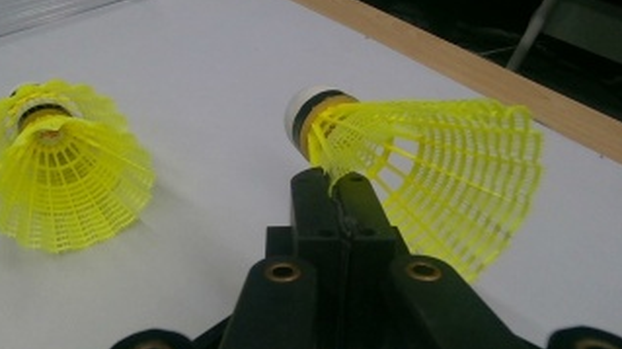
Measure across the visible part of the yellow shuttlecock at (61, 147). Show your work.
Real size ≈ 7.7 cm
Edge pixels: (49, 82), (81, 247)
Size in pixels = √((81 - 49)² + (247 - 82)²) = 168 px
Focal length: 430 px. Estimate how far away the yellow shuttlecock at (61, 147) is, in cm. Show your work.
Depth = focal length × real size / size in pixels = 430 × 7.7 / 168 = 19.7 cm
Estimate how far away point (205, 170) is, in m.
0.240
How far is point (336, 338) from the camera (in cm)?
7.8
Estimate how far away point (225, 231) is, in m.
0.213
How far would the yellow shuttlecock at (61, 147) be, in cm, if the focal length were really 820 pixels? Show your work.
Depth = focal length × real size / size in pixels = 820 × 7.7 / 168 = 37.6 cm
